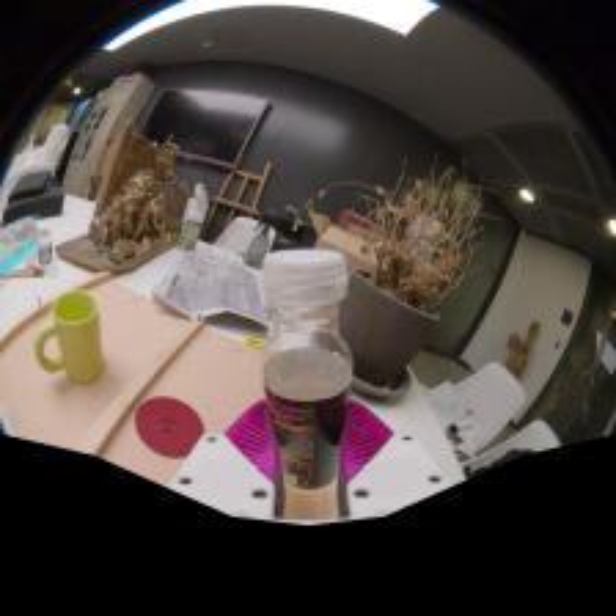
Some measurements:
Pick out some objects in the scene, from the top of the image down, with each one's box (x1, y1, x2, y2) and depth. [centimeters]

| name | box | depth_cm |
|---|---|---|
| brown sculpture | [58, 126, 190, 272] | 52.5 |
| wooden easel | [201, 162, 272, 239] | 211.5 |
| white chair | [214, 217, 275, 256] | 170.2 |
| spray bottle | [245, 217, 270, 270] | 89.0 |
| cardboard box | [314, 226, 374, 272] | 78.1 |
| newspaper | [151, 242, 270, 327] | 62.0 |
| white chair | [454, 363, 525, 451] | 90.4 |
| red round coaster | [135, 396, 204, 459] | 22.2 |

